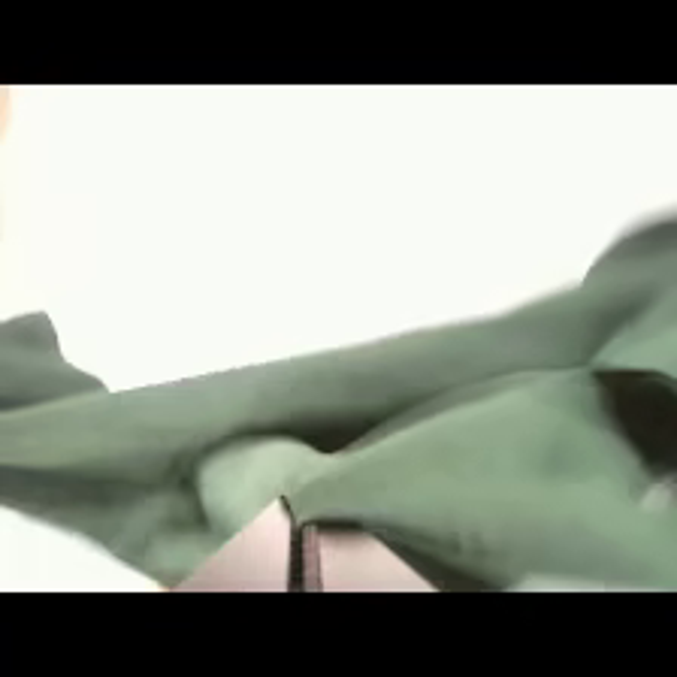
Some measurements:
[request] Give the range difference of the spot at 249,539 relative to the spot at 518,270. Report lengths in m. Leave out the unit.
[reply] -0.231
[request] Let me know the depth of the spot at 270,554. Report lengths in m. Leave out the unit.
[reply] 0.150
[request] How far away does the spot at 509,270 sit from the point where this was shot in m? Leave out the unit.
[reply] 0.389
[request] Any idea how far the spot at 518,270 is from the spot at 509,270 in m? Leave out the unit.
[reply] 0.005
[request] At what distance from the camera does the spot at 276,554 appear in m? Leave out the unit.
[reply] 0.151
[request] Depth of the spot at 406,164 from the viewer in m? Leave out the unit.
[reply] 0.441
